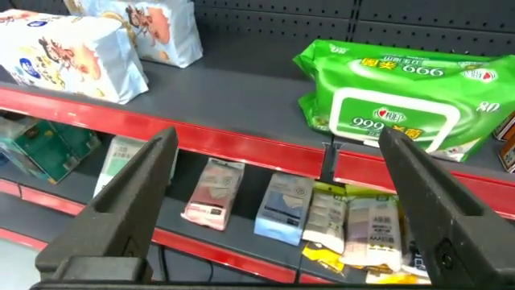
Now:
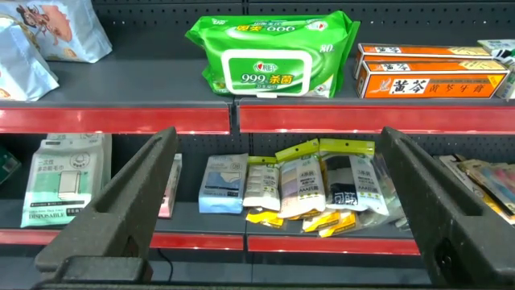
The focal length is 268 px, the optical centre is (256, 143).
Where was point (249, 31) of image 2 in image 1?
[379, 69]
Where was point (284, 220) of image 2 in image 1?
[345, 266]
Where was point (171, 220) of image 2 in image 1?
[224, 234]
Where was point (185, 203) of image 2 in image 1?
[241, 219]
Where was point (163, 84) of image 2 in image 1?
[252, 105]
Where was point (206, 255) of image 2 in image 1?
hidden
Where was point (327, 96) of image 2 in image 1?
[458, 159]
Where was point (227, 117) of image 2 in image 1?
[321, 159]
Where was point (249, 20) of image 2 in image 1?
[377, 52]
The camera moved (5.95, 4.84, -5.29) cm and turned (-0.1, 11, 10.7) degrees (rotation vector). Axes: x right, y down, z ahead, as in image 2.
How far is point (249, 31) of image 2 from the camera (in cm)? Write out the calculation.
In image 1: (379, 69)
Lens distortion: small
Without the rotation = (379, 69) rotated by (0.1, -11, -10.7) degrees = (307, 57)
Parallax in x = 307 - 249 = 58 px
Pixels from centre = 307 - 256 = 51 px
Depth = (focal length × move right - pixels from centre × move ahead) / parallax = (268 × 5.95 - 51 × (-5.29)) / 58 = (1594.6 - (-269.79)) / 58 = 1864.39 / 58 = 32.1 cm
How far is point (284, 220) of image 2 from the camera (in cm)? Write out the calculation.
In image 1: (345, 266)
Lens distortion: small
Without the rotation = (345, 266) rotated by (0.1, -11, -10.7) degrees = (311, 246)
Parallax in x = 311 - 284 = 27 px
Pixels from centre = 311 - 256 = 55 px
Depth = (focal length × move right - pixels from centre × move ahead) / parallax = (268 × 5.95 - 55 × (-5.29)) / 27 = (1594.6 - (-290.95)) / 27 = 1885.55 / 27 = 69.8 cm
